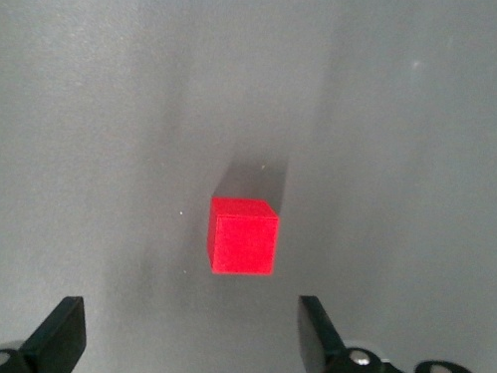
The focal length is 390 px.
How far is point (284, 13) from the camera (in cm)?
22.3
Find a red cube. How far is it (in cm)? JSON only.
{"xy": [242, 224], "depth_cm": 20.7}
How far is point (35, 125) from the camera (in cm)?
22.3
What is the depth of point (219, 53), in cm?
22.4
